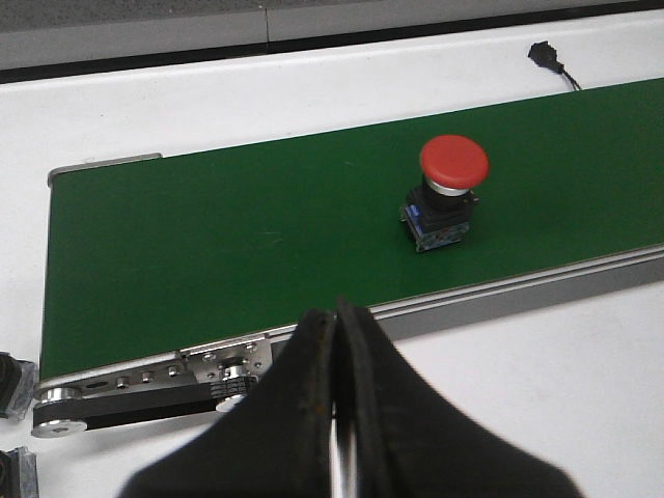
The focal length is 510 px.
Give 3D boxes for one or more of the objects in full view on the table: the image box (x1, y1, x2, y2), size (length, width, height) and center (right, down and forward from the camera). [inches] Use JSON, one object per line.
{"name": "black plastic part", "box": [33, 384, 217, 431], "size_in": [3.5, 0.5, 2.8], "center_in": [-4.5, 3.9, 12.2]}

